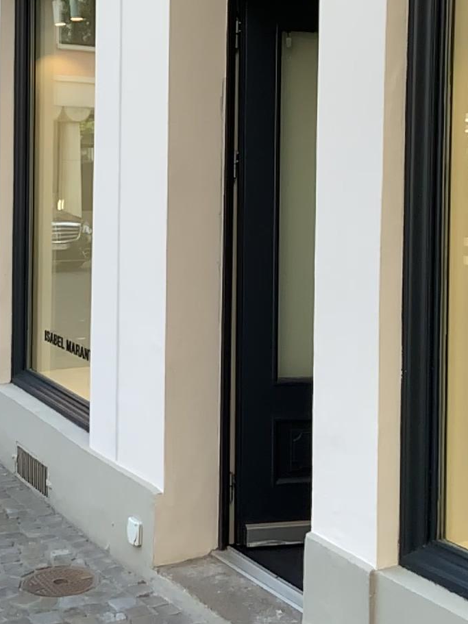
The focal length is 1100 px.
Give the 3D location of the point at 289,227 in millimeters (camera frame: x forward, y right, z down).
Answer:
(4192, 213, -321)

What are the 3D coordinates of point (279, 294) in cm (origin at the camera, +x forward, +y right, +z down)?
(421, 17, -7)

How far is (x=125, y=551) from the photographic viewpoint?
4405 millimetres

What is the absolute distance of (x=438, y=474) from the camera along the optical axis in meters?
3.10

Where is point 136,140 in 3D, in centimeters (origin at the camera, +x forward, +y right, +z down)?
(428, -39, -67)

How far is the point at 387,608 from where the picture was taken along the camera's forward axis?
305 cm

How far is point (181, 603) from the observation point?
13.0 ft

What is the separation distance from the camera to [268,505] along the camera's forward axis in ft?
14.2

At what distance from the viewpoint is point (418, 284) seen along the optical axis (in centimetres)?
301

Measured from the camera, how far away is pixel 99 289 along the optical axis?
4628 mm

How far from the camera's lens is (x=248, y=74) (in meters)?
4.14

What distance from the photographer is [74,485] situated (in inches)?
190

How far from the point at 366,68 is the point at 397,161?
278 millimetres
